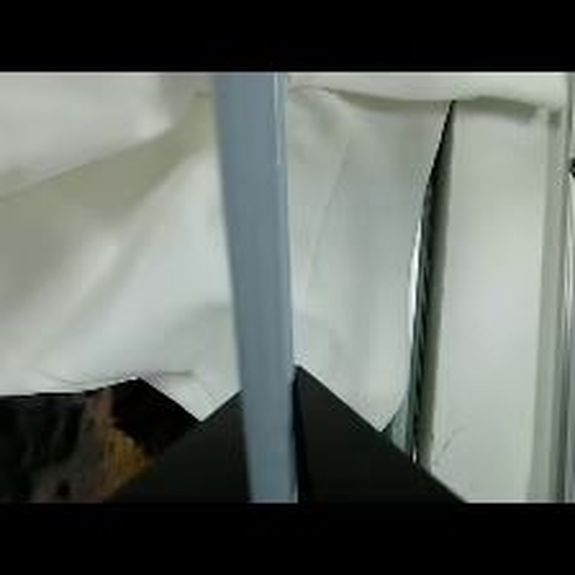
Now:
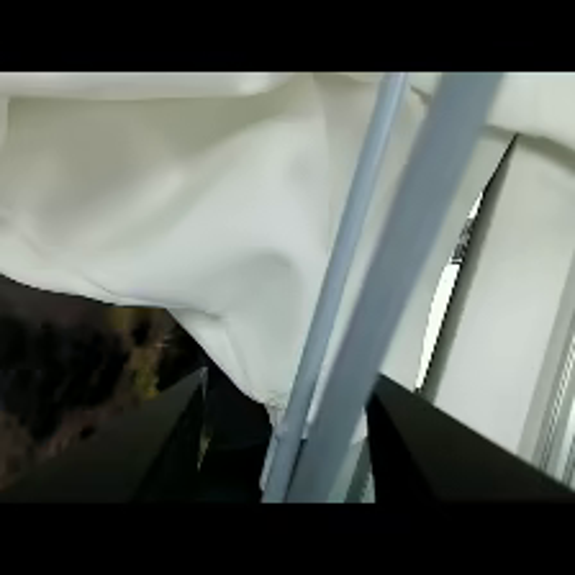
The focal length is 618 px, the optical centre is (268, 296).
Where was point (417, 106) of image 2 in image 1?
[339, 106]
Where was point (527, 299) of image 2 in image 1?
[508, 263]
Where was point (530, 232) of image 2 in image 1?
[493, 195]
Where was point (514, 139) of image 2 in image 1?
[452, 106]
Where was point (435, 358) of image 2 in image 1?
[427, 349]
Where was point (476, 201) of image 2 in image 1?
[428, 181]
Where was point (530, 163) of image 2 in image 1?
[475, 124]
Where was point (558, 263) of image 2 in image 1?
[531, 217]
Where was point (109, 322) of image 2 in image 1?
[88, 407]
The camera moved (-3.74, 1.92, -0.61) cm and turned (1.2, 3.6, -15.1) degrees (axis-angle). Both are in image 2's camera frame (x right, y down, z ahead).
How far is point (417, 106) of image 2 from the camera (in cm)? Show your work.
Match in image 1: (339, 106)
Lens distortion: small
Corrected for the turn = (339, 106) rotated by (-1.2, -3.6, 15.1) degrees = (345, 141)
Shift in x = 345 - 417 = -72 px
Pixels from centre = 345 - 268 = 77 px
Depth = (focal length * move right - pixels from centre * move ahead) / shift = (618 * (-3.74) - 77 * (-0.61)) / (-72) = (-2311.32 - (-46.97)) / (-72) = -2264.35 / (-72) = 31.4 cm
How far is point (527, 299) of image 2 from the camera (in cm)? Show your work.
Match in image 1: (508, 263)
Lens distortion: small
Corrected for the turn = (508, 263) rotated by (-1.2, -3.6, 15.1) degrees = (463, 334)
Shift in x = 463 - 527 = -64 px
Pixels from centre = 463 - 268 = 195 px
Depth = (focal length * move right - pixels from centre * move ahead) / shift = (618 * (-3.74) - 195 * (-0.61)) / (-64) = (-2311.32 - (-118.95)) / (-64) = -2192.37 / (-64) = 34.3 cm
